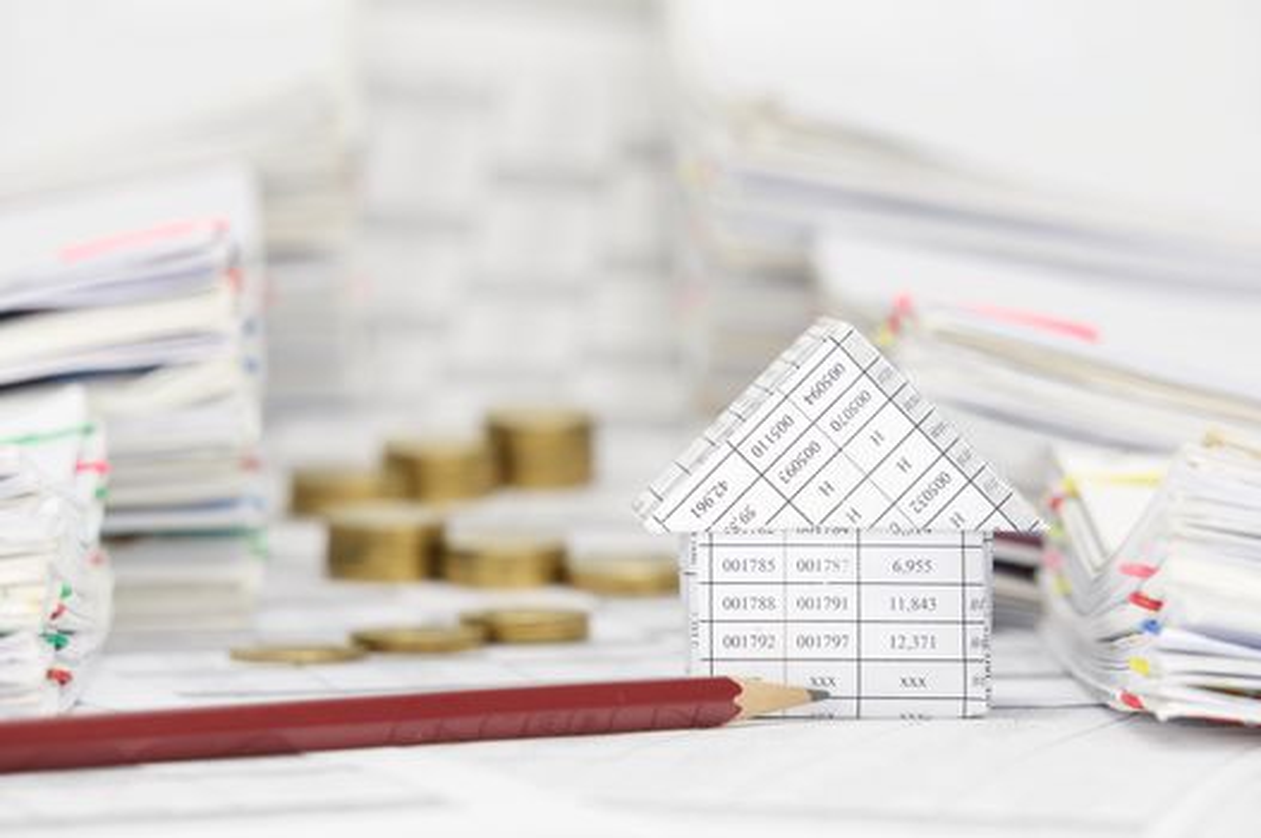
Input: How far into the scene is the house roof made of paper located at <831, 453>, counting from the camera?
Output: The depth is 23.3in.
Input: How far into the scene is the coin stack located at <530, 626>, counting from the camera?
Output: The depth is 25.9in.
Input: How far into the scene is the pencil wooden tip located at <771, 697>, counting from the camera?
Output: The depth is 23.0in.
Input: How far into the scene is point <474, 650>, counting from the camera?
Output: The depth is 25.8in.
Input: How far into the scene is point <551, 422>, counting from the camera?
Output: The depth is 34.1in.
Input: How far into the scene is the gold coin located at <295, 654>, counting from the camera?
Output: The depth is 25.2in.
